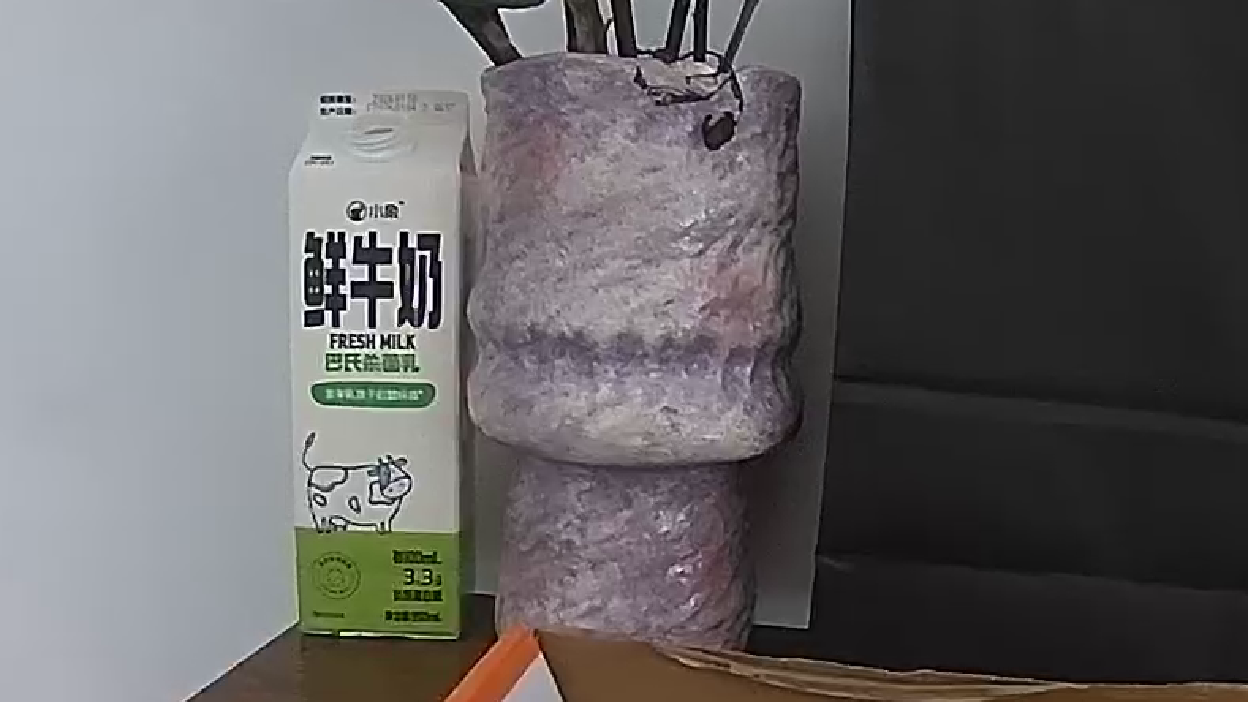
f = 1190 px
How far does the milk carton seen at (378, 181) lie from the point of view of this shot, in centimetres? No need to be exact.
45cm
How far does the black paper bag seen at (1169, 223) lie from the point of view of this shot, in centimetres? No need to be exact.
37cm
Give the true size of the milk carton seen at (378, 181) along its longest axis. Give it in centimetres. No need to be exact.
23cm
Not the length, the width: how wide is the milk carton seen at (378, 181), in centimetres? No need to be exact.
7cm
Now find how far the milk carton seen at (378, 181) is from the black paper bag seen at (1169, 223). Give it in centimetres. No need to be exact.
30cm
